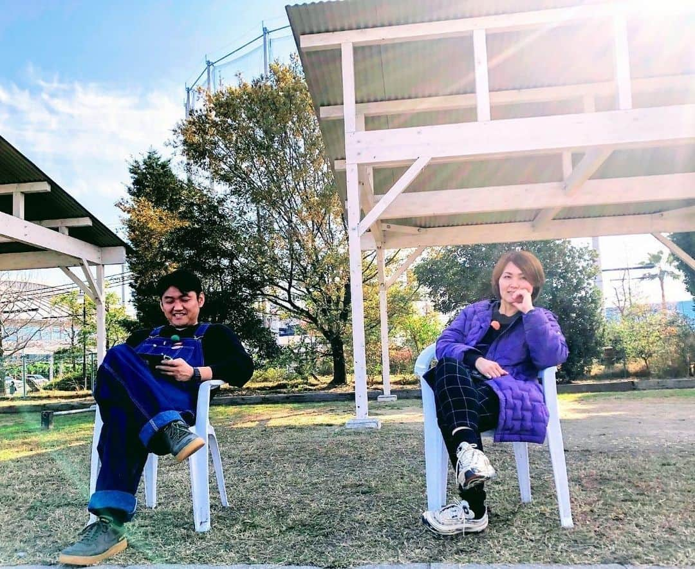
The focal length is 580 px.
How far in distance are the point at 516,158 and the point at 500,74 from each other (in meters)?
1.39

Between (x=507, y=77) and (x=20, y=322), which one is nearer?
(x=507, y=77)

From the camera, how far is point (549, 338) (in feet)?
6.58

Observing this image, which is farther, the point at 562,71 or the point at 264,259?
the point at 264,259

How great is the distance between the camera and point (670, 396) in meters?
7.03

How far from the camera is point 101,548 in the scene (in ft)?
5.87

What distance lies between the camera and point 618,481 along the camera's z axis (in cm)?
267

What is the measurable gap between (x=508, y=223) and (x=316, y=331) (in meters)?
4.76

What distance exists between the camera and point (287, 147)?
12047 mm

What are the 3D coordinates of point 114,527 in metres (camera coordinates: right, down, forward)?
(-0.74, 0.77, 1.84)

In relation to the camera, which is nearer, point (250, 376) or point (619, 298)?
point (250, 376)

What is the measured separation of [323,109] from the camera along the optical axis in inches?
244

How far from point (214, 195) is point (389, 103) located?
680 cm

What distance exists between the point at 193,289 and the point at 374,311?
915cm

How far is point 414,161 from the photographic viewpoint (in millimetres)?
4906

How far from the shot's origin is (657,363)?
9477 mm

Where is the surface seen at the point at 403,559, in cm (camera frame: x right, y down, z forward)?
(17, 83, 174)

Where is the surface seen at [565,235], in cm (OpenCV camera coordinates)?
(302, -68, 803)

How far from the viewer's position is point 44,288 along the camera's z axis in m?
15.5

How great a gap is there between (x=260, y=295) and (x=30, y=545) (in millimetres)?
9692

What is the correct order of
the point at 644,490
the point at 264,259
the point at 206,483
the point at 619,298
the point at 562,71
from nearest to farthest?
the point at 206,483 < the point at 644,490 < the point at 562,71 < the point at 264,259 < the point at 619,298

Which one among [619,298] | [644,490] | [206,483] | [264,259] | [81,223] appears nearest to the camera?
[206,483]

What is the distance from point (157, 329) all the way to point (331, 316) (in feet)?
28.1
